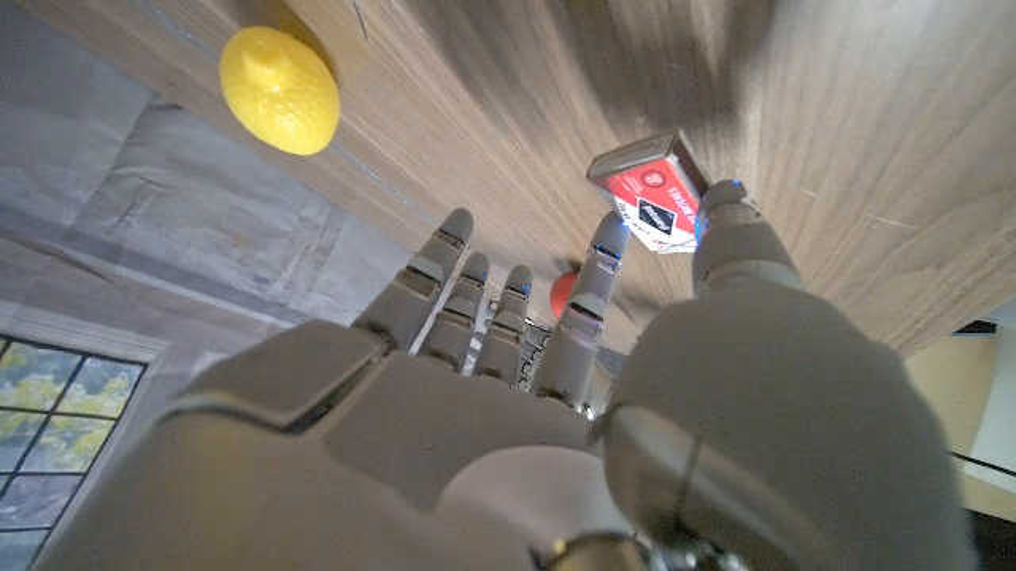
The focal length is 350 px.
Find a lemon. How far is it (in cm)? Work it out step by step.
Pixel: (280, 91)
Edges: (251, 132), (308, 46)
Size in the image = √((308 − 251)² + (132 − 46)²) = 103 px
Actual size ≈ 5.7 cm
Distance from the camera = focal length × actual size / size in the image = 350 × 5.7 / 103 = 19.4 cm
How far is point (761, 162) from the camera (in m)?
0.16
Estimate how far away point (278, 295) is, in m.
0.56
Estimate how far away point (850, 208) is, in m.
0.16
